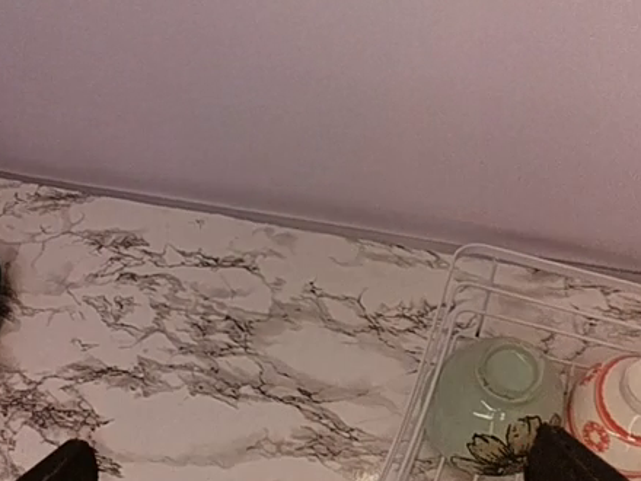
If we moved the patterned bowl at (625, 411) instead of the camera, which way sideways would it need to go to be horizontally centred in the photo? left
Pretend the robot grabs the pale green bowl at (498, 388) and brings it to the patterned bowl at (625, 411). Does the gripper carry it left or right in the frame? right
